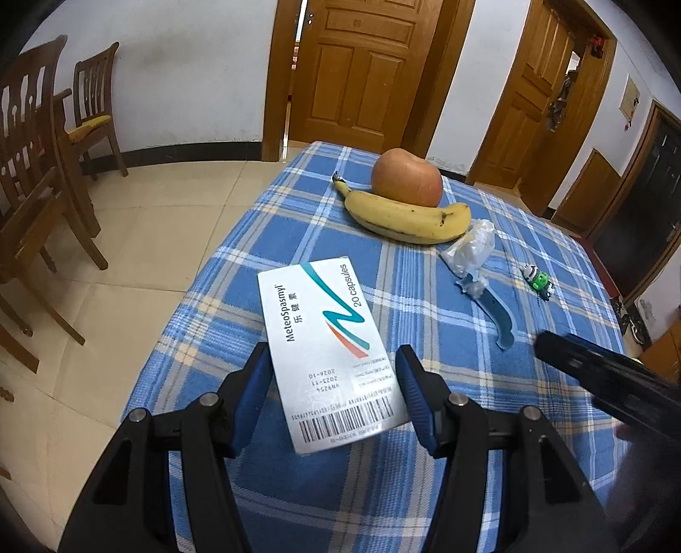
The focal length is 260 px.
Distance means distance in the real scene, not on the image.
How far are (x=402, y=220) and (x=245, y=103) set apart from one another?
1.406m

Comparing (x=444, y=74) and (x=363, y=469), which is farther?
(x=444, y=74)

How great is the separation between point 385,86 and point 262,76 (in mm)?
763

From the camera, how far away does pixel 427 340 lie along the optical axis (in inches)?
6.74

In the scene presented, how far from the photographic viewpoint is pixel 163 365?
12.7 cm

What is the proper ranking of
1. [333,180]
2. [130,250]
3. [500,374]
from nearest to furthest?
[500,374] < [333,180] < [130,250]

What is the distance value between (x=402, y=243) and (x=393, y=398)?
16.4 centimetres

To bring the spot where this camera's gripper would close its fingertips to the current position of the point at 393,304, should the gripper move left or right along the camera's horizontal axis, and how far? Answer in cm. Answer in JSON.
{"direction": "right", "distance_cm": 4.1}

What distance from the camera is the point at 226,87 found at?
1021 millimetres

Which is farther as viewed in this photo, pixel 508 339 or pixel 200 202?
pixel 200 202

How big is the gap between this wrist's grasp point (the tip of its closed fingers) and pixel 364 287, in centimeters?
7.2

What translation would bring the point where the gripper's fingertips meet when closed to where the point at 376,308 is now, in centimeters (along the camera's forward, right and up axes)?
(5.2, 2.8, 1.5)

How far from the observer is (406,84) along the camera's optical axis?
1243 millimetres

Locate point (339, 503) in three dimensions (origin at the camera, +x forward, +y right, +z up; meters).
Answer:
(0.098, 0.001, -0.114)

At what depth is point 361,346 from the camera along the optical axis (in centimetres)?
11.0

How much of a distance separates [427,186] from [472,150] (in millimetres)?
1606

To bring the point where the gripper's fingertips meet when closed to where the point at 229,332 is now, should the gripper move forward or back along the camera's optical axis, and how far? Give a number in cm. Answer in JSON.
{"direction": "forward", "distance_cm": 2.1}

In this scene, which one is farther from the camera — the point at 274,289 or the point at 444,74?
the point at 444,74

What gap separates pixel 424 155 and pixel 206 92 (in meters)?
1.350

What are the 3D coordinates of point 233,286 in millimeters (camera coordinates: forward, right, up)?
(174, -73, -3)

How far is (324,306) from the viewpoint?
12.0 centimetres

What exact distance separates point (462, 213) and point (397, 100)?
1.566 meters

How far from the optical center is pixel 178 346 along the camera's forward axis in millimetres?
137

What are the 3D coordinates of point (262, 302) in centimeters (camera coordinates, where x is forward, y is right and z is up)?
(11.6, -3.4, -1.0)

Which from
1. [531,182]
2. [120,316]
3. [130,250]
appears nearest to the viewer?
[120,316]

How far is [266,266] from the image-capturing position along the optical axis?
19.1 cm

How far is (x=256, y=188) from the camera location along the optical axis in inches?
48.64
